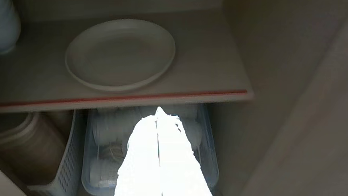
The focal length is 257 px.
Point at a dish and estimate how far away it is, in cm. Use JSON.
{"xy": [121, 53], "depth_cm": 49.4}
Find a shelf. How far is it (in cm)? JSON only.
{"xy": [102, 98], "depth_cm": 42.9}
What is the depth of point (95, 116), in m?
0.68
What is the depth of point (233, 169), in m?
0.53
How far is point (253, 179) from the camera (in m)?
0.43
